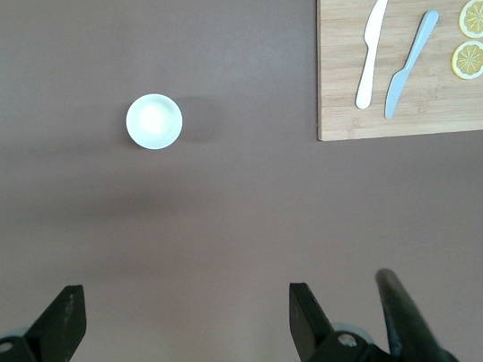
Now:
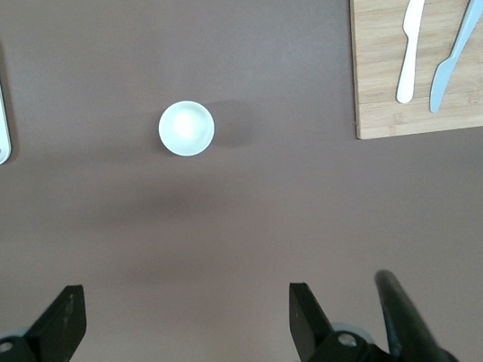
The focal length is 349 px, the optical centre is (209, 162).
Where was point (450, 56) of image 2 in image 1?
[404, 67]
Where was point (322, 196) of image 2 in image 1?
[283, 194]
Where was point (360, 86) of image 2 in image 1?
[323, 90]
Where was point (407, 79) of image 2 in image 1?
[365, 86]
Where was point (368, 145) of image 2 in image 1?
[328, 147]
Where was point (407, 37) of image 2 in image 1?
[367, 46]
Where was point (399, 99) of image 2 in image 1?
[357, 104]
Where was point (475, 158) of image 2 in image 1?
[422, 163]
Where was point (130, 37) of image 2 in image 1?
[99, 26]
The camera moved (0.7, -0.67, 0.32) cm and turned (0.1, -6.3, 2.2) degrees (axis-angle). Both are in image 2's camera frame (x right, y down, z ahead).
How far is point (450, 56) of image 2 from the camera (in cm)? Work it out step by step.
Same point in image 1: (404, 67)
Lens distortion: small
With the camera's turn undone = (404, 67) rotated by (-0.1, 6.3, -2.2) degrees = (454, 52)
Disparity in x = 454 − 450 = 4 px, too small to triangulate
Depth ≈ 50.4 cm
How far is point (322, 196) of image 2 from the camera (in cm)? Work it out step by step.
Same point in image 1: (283, 194)
Lens distortion: small
With the camera's turn undone = (283, 194) rotated by (-0.1, 6.3, -2.2) degrees = (325, 192)
Disparity in y = 192 − 196 = -4 px, too small to triangulate
Depth ≈ 56.9 cm
